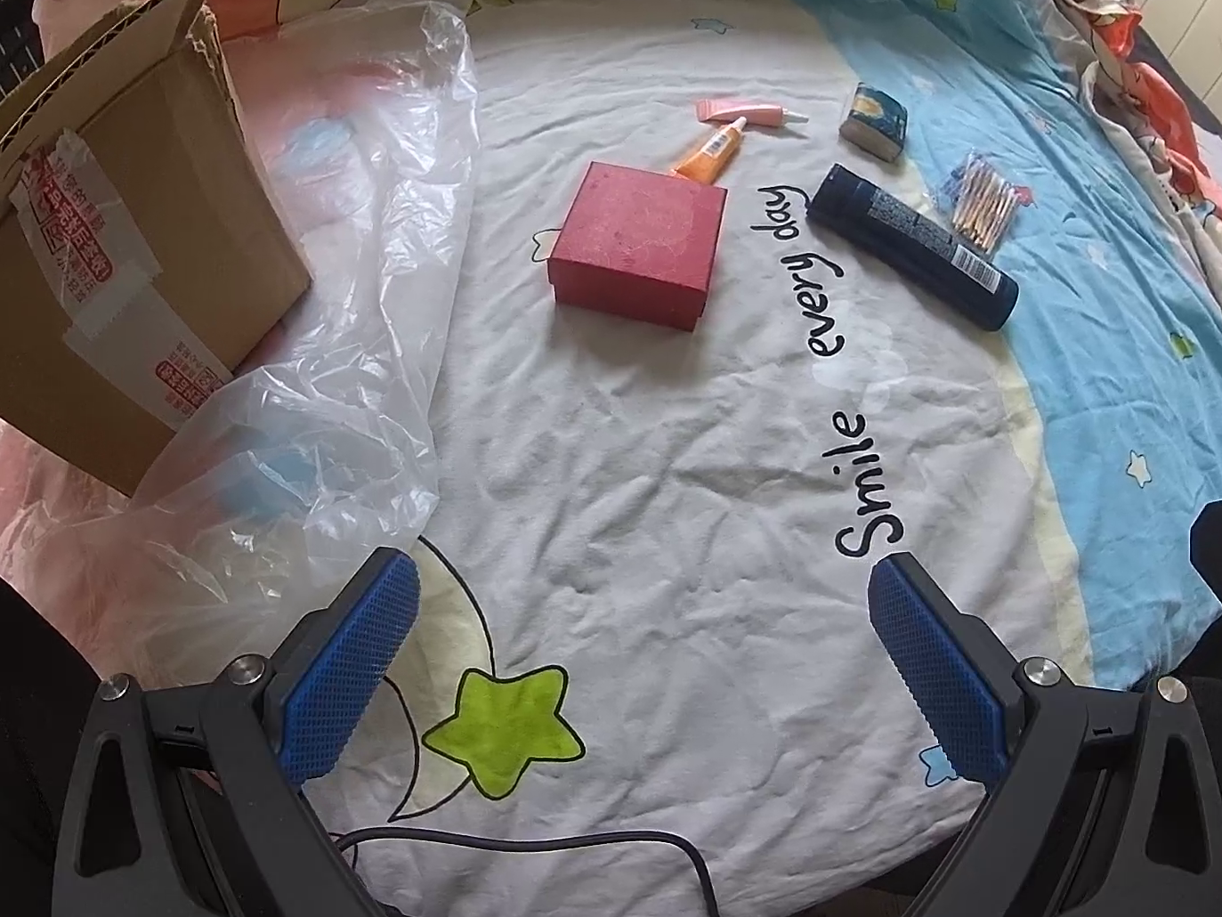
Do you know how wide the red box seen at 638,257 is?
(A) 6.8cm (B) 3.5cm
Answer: (A)
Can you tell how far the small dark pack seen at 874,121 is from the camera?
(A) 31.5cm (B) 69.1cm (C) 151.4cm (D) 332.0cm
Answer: (A)
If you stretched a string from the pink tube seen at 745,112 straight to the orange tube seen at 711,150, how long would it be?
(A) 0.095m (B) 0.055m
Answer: (B)
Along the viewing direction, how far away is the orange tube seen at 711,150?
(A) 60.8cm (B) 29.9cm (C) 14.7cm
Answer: (B)
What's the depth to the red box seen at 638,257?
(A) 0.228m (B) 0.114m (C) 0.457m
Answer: (A)
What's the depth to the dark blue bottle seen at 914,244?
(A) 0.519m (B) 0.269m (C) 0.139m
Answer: (B)
